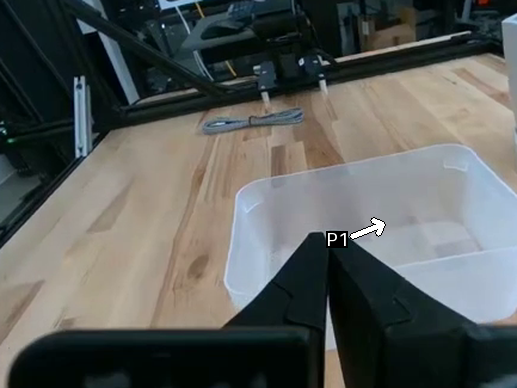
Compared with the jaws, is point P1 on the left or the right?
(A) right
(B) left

(A) right

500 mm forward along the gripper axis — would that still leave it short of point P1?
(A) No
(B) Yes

(A) No

